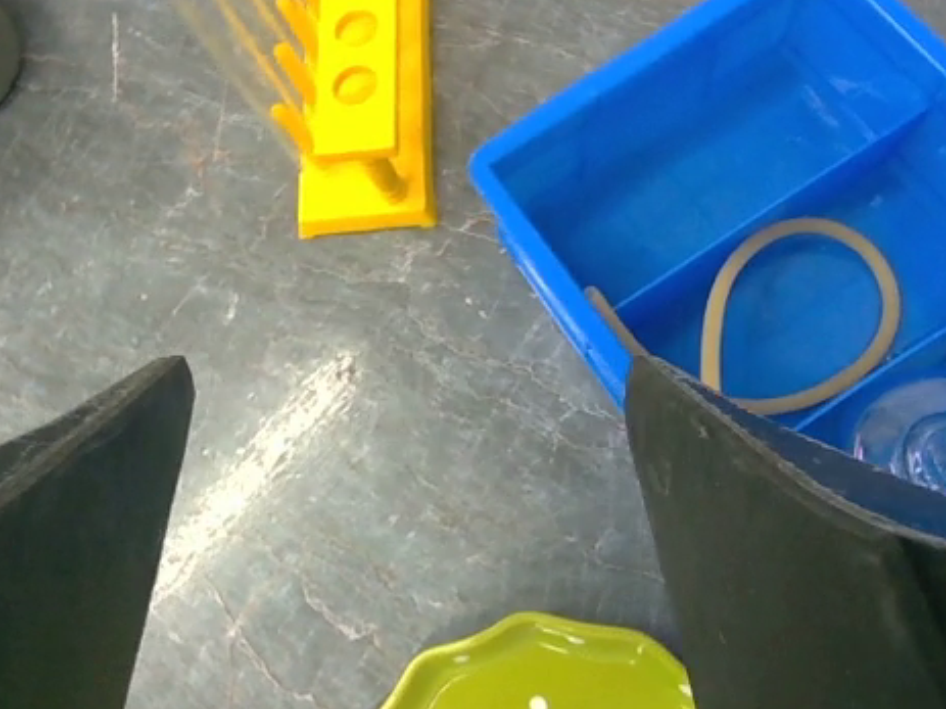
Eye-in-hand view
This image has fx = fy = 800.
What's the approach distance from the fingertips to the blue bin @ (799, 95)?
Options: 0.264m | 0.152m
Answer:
0.264m
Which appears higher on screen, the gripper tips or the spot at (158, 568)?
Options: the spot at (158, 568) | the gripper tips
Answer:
the gripper tips
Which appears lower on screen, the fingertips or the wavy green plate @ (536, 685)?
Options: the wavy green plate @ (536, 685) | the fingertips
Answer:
the wavy green plate @ (536, 685)
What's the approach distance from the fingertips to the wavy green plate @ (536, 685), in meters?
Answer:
0.008m
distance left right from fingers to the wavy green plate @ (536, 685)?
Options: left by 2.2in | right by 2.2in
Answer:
right by 2.2in
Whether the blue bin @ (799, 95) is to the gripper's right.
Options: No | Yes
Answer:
Yes
